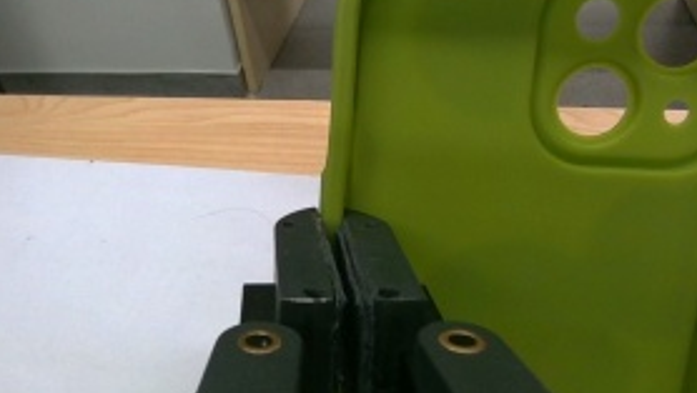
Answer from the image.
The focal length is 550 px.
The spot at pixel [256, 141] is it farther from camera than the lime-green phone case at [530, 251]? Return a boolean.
true

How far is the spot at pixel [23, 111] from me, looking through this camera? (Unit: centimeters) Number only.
37.7

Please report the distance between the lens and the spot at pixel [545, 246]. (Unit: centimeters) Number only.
10.6

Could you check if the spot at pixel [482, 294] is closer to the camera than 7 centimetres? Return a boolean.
false

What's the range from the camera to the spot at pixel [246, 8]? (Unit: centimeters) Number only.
137.7

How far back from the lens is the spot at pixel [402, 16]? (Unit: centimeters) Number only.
9.2

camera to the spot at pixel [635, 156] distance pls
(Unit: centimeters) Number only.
10.1

